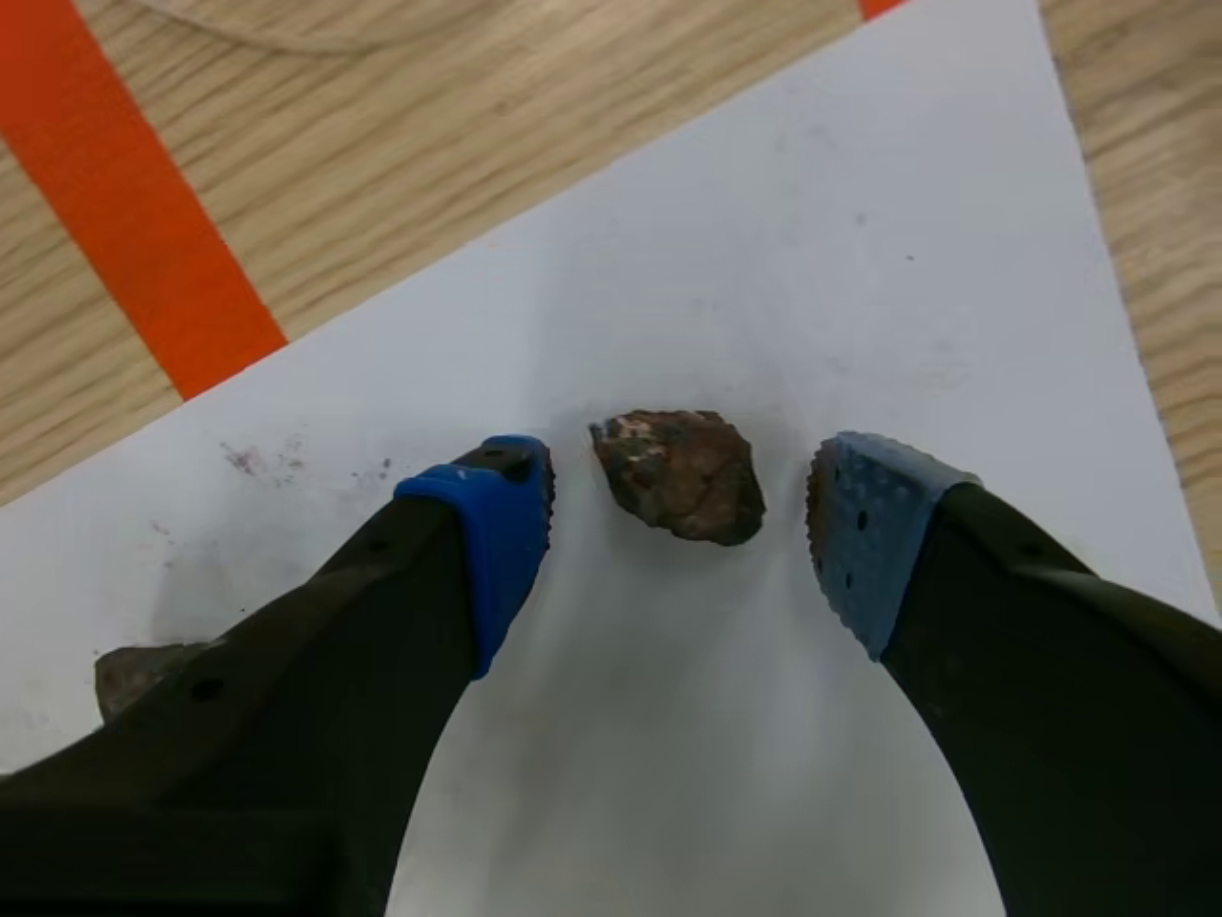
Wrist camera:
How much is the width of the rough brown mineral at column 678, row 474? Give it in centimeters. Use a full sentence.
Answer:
The span of the rough brown mineral at column 678, row 474 from edge to edge is 2.2 centimeters.
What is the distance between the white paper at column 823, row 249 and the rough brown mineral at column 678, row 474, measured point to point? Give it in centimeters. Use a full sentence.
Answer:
Between the white paper at column 823, row 249 and the rough brown mineral at column 678, row 474, the distance is 4.3 centimeters.
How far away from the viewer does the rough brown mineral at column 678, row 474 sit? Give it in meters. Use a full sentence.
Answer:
The depth of the rough brown mineral at column 678, row 474 is 0.103 meters.
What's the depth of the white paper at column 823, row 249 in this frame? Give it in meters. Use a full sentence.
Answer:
From the viewpoint of this photo, the white paper at column 823, row 249 is 0.114 meters away.
